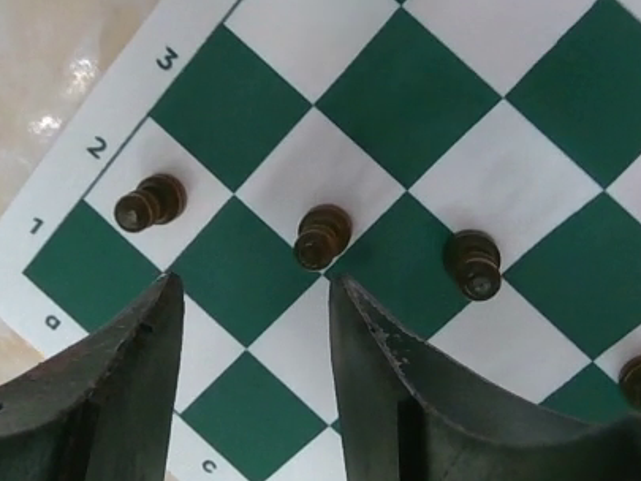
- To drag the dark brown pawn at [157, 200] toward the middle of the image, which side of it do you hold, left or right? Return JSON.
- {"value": "right"}
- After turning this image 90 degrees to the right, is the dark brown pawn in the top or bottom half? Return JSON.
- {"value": "top"}
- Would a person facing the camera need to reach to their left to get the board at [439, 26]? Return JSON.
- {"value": "yes"}
